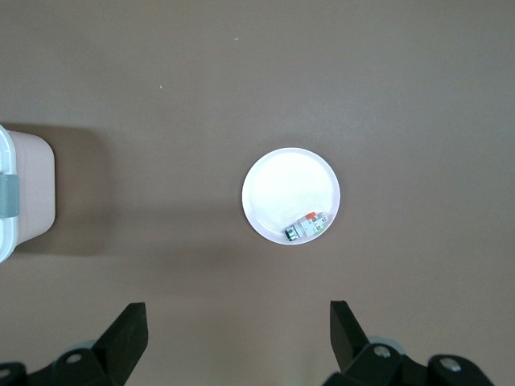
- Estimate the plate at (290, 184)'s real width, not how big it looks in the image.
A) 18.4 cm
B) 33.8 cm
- A) 18.4 cm
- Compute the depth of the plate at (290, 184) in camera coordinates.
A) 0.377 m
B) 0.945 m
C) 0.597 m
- C) 0.597 m
